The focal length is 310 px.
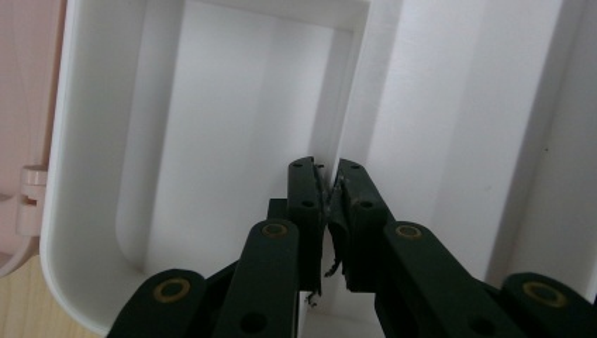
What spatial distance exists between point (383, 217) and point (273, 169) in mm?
93

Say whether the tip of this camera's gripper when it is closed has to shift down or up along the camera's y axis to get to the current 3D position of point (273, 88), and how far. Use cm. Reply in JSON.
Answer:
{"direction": "up", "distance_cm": 5.0}

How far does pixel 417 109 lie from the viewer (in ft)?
0.52

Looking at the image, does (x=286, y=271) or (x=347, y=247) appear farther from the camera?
(x=347, y=247)

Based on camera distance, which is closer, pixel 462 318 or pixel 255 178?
pixel 462 318

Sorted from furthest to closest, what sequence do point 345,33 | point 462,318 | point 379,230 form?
point 345,33, point 379,230, point 462,318

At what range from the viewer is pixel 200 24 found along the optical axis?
0.508ft

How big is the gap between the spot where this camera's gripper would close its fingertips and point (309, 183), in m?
0.02

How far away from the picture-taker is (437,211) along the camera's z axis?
0.17 metres

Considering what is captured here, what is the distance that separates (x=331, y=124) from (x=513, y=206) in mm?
109

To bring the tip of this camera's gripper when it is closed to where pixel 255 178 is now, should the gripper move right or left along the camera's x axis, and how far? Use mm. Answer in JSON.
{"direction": "left", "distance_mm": 33}

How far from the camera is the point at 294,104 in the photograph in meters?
0.16

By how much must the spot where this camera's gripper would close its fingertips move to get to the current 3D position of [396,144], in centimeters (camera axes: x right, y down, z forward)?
(4.2, -2.1, 4.8)

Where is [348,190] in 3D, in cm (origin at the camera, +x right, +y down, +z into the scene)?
(1.5, 0.6, 9.0)

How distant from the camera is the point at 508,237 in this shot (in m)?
0.17

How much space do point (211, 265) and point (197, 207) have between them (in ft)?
0.11

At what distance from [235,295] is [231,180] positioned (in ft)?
0.38

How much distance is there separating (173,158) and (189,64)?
0.05 meters

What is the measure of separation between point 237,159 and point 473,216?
0.433 feet

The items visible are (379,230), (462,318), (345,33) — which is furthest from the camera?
(345,33)

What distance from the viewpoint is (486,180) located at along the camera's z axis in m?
0.16

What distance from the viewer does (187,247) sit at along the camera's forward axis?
0.17m

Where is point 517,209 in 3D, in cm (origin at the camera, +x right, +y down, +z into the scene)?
(11.9, 2.2, 16.5)

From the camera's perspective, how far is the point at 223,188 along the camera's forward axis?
0.545ft

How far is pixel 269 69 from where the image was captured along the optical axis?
0.16 meters

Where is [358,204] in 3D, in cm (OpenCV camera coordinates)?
(1.6, 0.9, 8.2)

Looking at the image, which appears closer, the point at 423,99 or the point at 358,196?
the point at 358,196
